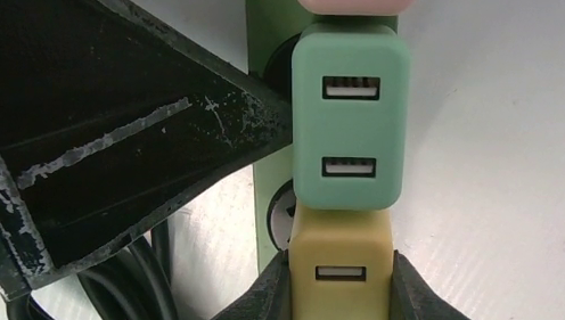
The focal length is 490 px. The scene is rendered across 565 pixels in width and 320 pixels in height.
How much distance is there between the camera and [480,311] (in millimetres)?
206

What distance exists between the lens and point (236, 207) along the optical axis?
0.659 ft

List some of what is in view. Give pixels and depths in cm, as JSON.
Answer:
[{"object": "yellow plug", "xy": [340, 290], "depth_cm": 11.9}, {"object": "green plug", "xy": [351, 131], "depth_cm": 10.7}]

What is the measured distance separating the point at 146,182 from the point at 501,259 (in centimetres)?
15.0

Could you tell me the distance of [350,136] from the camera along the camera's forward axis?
0.108m

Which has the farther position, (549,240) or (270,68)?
(549,240)

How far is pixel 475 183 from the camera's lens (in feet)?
0.615

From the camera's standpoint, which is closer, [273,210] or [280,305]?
[280,305]

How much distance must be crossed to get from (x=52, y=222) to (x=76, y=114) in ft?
0.077

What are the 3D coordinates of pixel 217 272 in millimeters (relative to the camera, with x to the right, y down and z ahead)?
(-27, 48, 212)

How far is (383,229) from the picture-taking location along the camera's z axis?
0.120 meters

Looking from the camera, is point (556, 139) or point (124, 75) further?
point (556, 139)

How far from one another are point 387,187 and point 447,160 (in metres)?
0.087

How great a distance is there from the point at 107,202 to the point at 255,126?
0.141 ft

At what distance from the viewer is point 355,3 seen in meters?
0.100

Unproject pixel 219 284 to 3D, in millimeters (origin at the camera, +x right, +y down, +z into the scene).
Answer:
(-27, 54, 214)

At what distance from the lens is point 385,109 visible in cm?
10.4

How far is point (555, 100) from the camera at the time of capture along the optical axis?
17.4 centimetres
